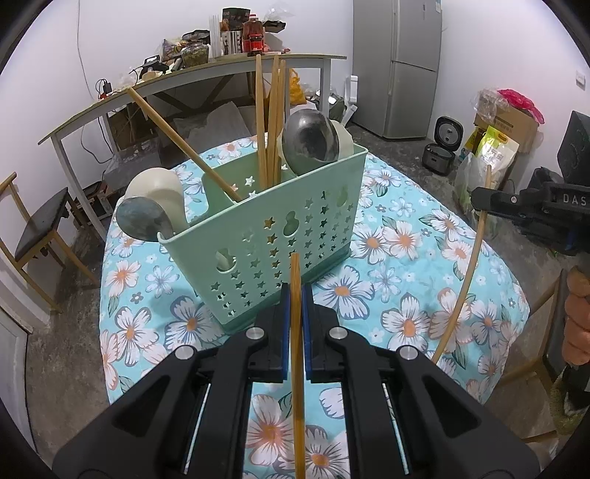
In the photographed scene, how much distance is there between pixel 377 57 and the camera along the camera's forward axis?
4.611ft

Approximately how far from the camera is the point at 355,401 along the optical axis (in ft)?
0.159

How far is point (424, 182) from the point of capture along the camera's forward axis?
1321 mm

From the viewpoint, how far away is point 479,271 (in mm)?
245

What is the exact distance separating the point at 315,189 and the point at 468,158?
4.064 ft

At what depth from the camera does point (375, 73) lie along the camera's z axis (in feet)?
4.977

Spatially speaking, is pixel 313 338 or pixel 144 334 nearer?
pixel 313 338

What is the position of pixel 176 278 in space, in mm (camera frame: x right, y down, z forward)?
(-152, 55, 256)

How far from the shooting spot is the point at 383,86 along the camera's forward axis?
4.963 feet

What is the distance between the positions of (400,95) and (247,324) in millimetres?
2030

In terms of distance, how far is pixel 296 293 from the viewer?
0.376 feet

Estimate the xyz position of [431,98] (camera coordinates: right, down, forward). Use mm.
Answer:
(1308, -1309, 1603)

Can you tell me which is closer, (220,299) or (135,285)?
(220,299)

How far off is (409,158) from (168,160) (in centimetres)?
166.8

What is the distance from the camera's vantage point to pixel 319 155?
167 millimetres

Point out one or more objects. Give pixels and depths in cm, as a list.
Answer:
- worktop (405, 265): 26.4 cm
- fridge (398, 66): 129.7 cm
- rice cooker (440, 147): 140.9 cm
- metal spoon (309, 142): 16.2 cm
- white spoon (156, 188): 15.1 cm
- green utensil caddy (280, 236): 17.9 cm

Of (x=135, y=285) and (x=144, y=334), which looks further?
(x=135, y=285)
